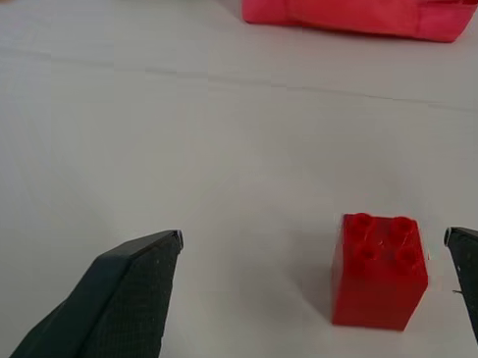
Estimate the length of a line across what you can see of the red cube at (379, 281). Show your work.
Actual span ~ 4.7 cm
Opposite edges: (375, 327), (385, 217)
Apparent span = sqrt((385 - 375)**2 + (327 - 217)**2) = 110 px
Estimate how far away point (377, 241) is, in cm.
15.6
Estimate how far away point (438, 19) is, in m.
0.373
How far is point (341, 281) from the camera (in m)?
0.149
